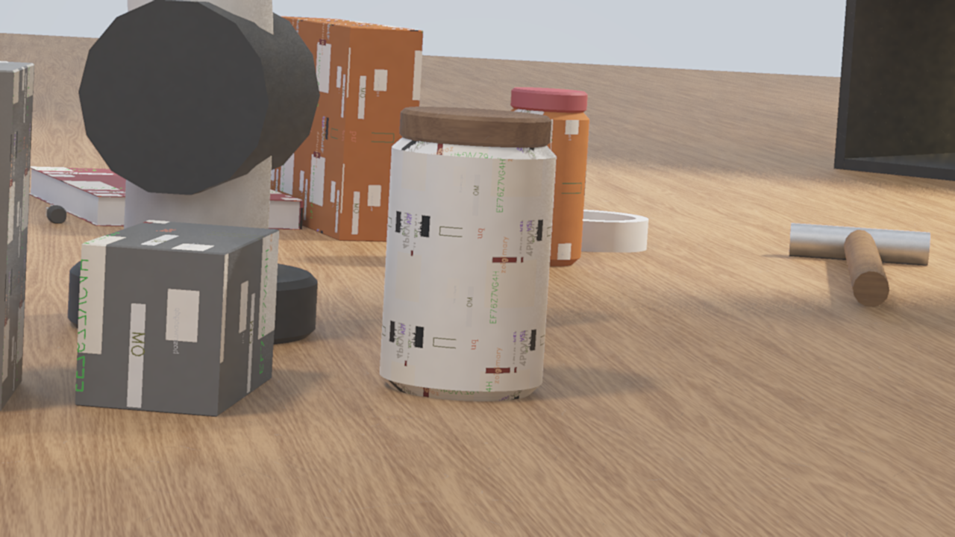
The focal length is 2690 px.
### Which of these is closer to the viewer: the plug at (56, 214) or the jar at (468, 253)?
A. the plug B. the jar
B

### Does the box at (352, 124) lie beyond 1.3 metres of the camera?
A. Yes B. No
A

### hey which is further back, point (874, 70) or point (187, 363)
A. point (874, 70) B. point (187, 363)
A

